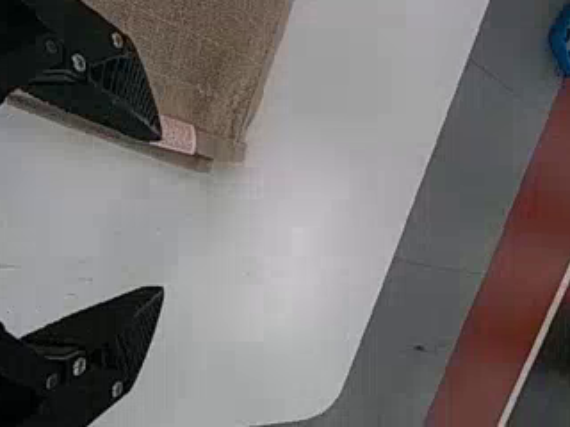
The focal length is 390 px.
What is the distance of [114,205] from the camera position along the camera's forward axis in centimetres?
25.9

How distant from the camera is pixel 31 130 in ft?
0.745

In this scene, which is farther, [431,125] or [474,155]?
[474,155]

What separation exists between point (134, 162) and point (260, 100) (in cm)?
9.8

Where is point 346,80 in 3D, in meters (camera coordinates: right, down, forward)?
(0.050, -0.107, 0.309)

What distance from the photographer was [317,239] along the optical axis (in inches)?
13.44

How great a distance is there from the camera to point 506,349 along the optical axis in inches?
89.15

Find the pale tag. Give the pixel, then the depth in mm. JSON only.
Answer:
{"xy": [179, 136], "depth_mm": 251}

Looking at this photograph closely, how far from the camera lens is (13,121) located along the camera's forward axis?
222 millimetres

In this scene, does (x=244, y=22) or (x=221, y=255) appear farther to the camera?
(x=221, y=255)

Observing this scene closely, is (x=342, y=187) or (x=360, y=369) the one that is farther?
(x=360, y=369)

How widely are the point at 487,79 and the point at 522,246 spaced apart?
99.3cm

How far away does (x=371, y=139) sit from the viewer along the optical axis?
33.6cm

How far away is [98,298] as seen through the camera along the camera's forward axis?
27.1 cm

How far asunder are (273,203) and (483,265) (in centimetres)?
189.2

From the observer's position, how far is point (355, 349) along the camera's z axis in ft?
1.332

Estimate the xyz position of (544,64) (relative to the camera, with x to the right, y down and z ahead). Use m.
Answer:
(1.159, -0.666, 1.652)

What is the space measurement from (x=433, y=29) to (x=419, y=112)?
7.2cm
